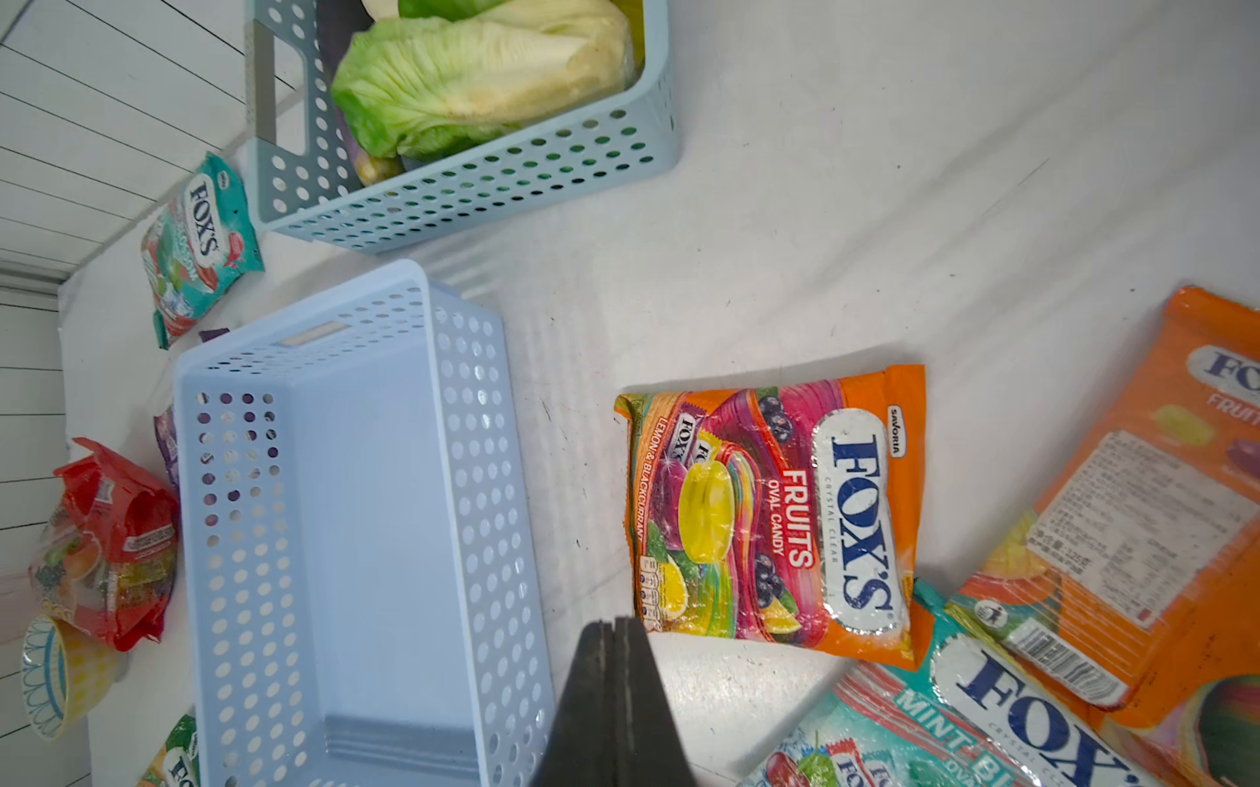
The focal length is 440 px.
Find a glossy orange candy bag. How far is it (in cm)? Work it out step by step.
Location: (776, 479)
Endpoints: (626, 516), (919, 516)
Size in pixels = 919 - 626 = 293 px
True size ≈ 15.2 cm
Depth = focal length * true size / size in pixels = 440 * 15.2 / 293 = 22.8 cm
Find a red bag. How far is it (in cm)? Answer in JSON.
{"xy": [102, 566], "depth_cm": 42.8}
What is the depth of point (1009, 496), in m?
0.21
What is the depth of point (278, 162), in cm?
31.2
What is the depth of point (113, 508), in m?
0.43
